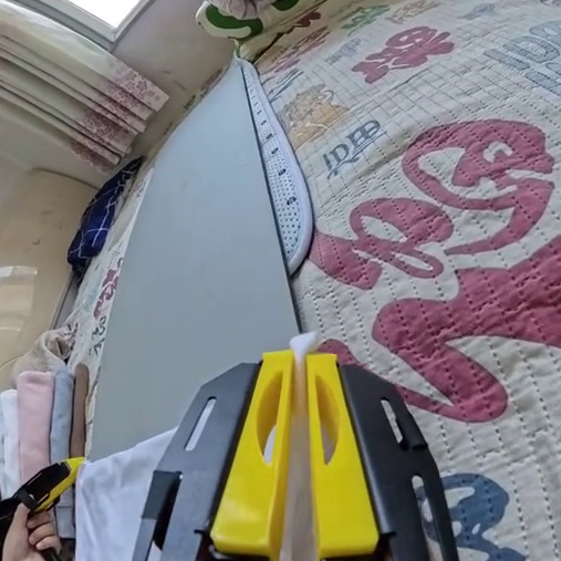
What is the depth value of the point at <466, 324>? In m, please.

0.184 meters.

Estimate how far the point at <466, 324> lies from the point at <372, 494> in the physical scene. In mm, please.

It comes to 164 millimeters.

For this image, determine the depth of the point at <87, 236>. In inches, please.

Close to 60.2 inches.

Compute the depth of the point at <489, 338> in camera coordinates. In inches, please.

The point at <489, 338> sits about 6.7 inches away.

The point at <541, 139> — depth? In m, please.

Estimated at 0.195 meters.

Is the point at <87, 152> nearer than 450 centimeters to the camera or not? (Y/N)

Y

